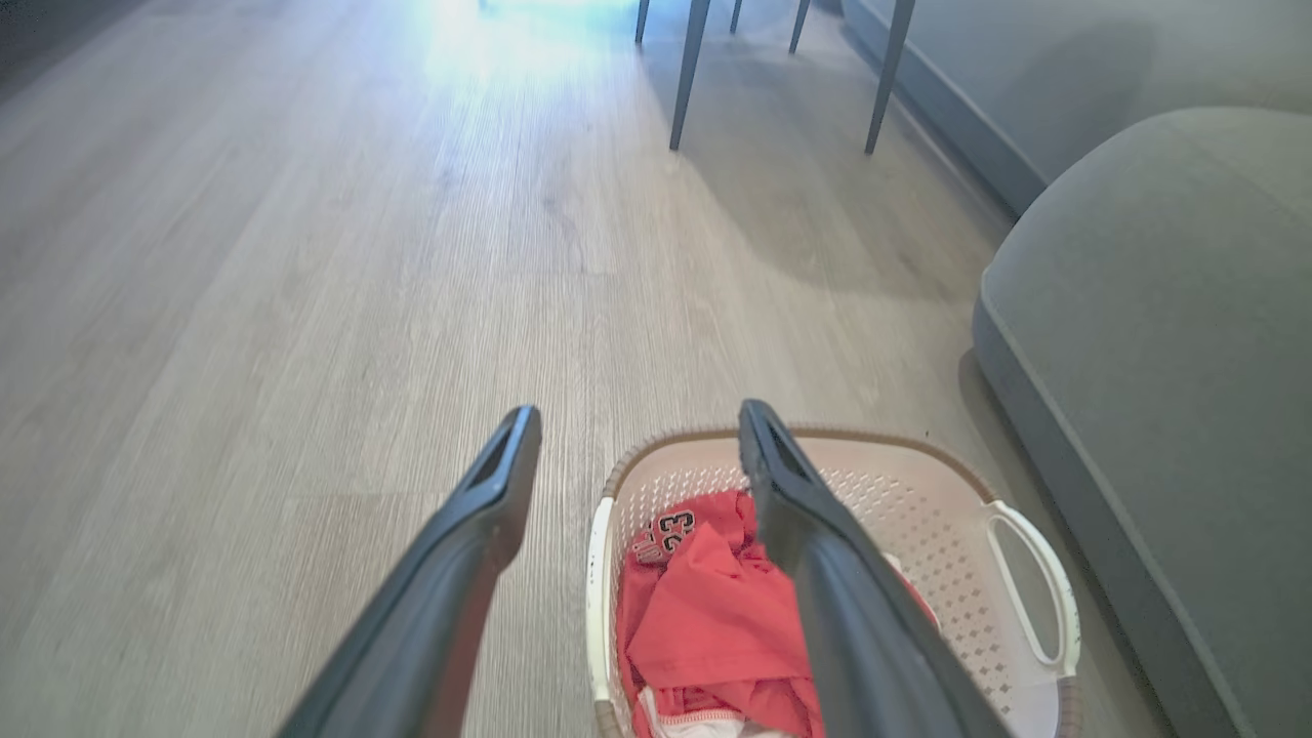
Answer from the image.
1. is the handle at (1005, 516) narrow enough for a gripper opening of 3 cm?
No
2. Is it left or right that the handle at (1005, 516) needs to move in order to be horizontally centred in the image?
left
